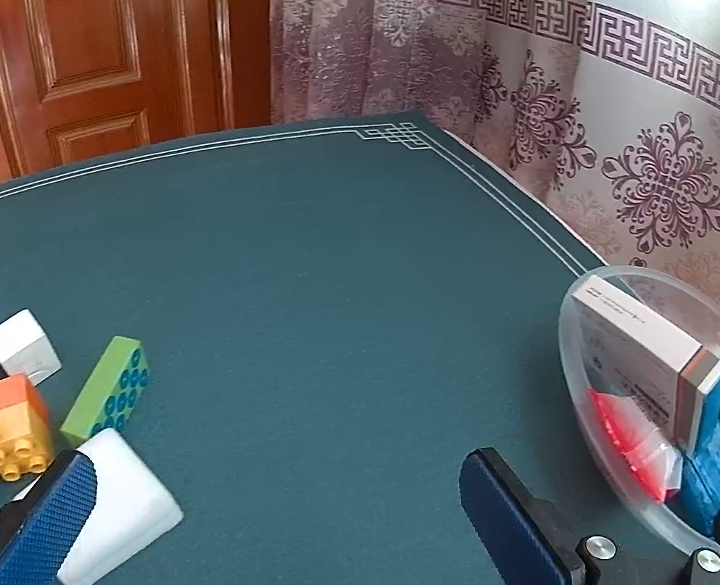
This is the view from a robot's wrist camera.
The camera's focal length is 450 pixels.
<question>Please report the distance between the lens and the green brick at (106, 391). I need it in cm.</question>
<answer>Approximately 17.6 centimeters.</answer>
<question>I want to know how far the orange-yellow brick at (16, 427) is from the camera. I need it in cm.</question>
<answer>Depth: 14.8 centimeters.</answer>
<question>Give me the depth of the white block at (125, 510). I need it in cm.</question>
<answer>The camera is 13.9 centimeters from the white block at (125, 510).</answer>
